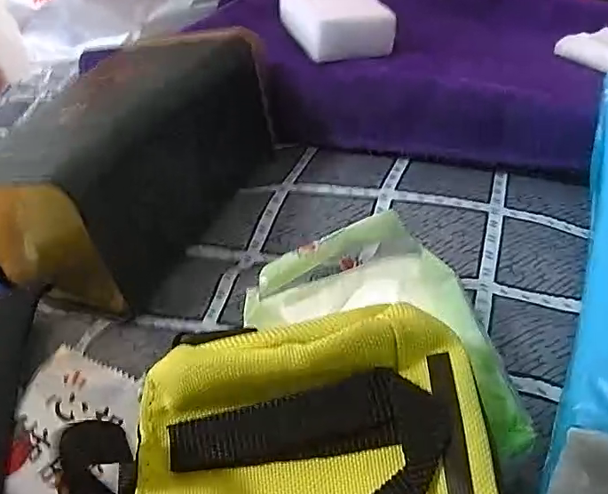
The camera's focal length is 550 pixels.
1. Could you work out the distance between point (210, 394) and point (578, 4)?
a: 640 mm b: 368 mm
b
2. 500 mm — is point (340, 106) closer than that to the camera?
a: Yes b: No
a
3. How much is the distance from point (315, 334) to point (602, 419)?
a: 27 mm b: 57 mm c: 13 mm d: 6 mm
b
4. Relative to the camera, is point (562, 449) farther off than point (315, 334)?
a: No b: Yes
a
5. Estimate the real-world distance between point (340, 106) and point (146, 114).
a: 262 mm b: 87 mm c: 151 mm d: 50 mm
b
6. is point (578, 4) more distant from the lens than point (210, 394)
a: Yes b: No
a
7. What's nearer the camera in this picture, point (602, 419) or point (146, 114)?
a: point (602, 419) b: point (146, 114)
a
